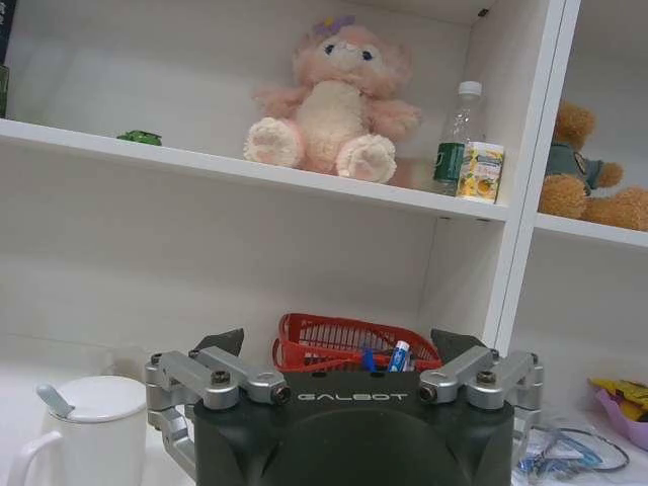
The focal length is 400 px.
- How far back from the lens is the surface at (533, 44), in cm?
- about 49.1 centimeters
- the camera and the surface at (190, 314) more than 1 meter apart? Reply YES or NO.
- NO
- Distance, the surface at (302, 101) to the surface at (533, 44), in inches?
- about 12.3 inches
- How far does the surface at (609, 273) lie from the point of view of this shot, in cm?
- about 75.8 centimeters
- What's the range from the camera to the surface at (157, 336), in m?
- about 0.705 meters
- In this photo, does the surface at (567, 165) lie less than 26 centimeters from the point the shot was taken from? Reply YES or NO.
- NO
